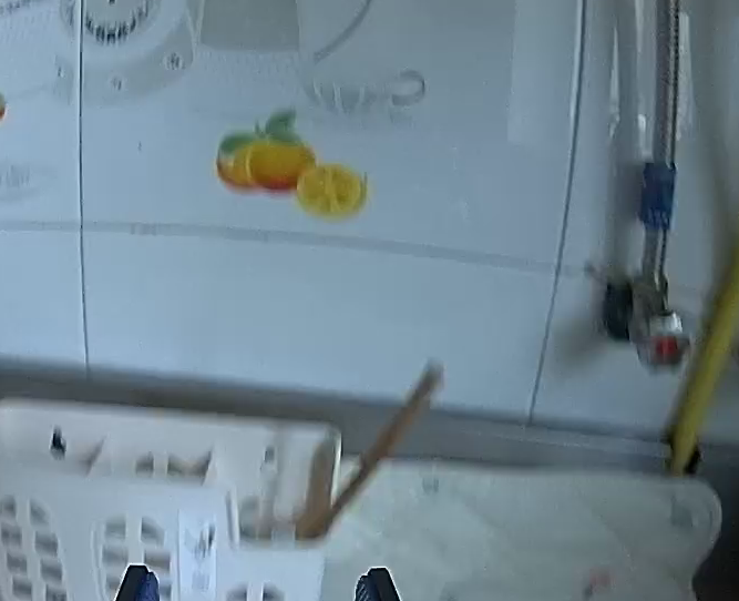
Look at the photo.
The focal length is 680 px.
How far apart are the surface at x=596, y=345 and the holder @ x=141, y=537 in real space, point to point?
32.9 cm
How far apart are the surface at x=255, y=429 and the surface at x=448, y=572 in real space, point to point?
20.0 cm
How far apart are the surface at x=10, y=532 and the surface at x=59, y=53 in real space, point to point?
32.2 cm
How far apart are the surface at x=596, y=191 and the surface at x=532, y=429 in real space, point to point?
17.2 cm
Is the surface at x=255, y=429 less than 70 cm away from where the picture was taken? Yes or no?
yes
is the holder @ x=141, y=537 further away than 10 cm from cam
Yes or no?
yes
